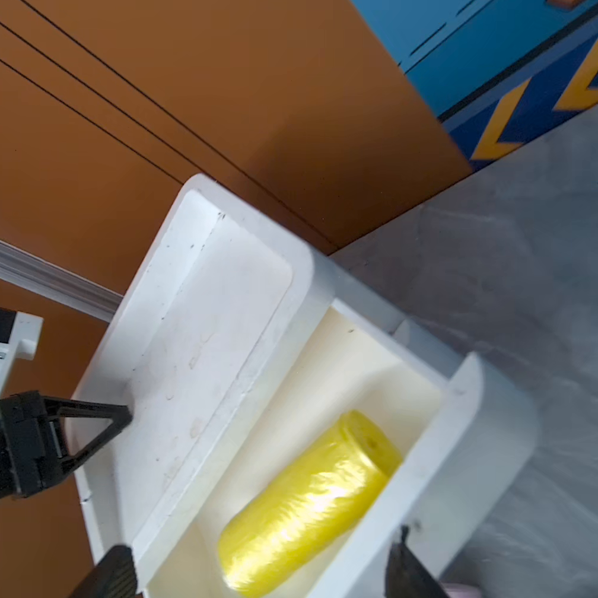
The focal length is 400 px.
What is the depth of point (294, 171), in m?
0.52
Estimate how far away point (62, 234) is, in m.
0.65
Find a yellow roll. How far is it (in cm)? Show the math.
Location: (321, 493)
Opposite edges: (226, 582), (385, 435)
Size in pixels = √((385 − 226)² + (582 − 435)²) = 217 px
Real size ≈ 13.8 cm
Distance = focal length × real size / size in pixels = 400 × 13.8 / 217 = 25.4 cm
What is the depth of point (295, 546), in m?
0.24
